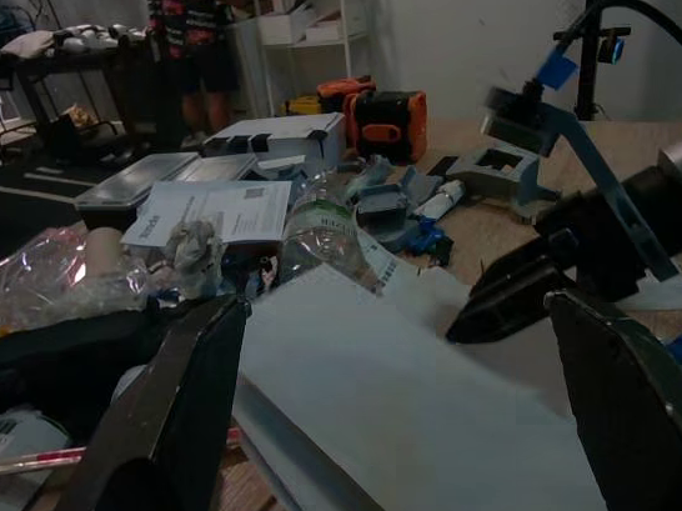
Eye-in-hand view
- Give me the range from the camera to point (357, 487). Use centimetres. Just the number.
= 18.8
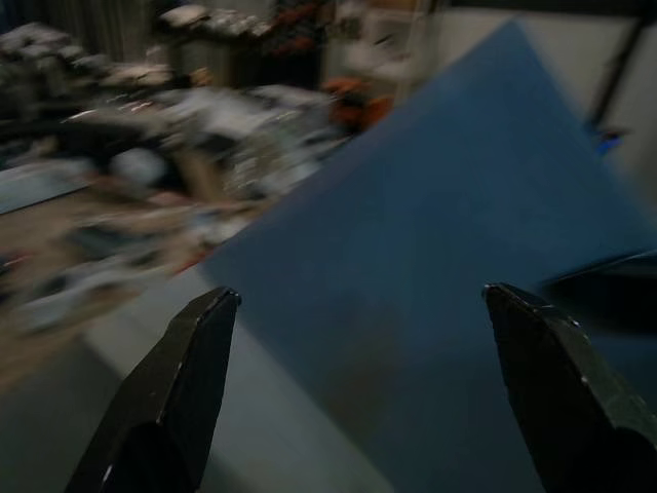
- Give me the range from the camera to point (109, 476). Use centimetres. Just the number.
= 5.7
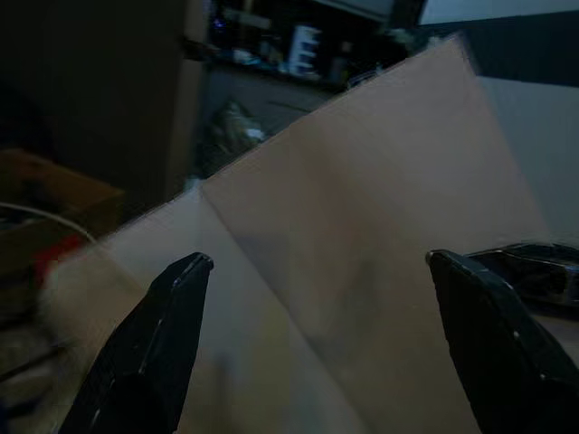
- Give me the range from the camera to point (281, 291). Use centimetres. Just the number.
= 18.7
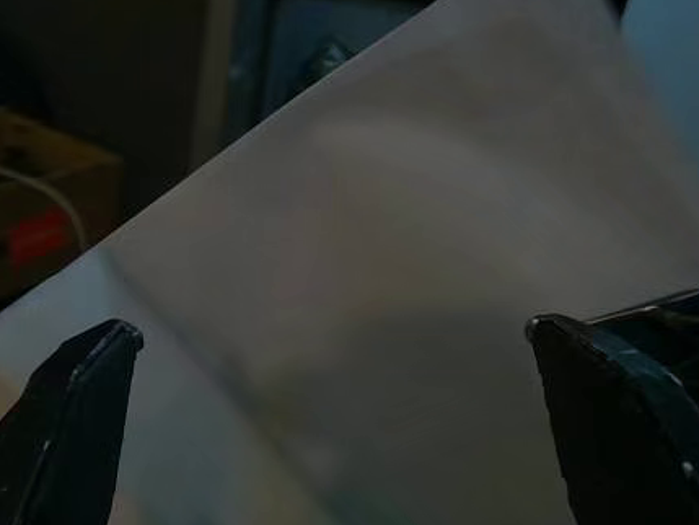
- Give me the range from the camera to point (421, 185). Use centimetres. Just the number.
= 15.8
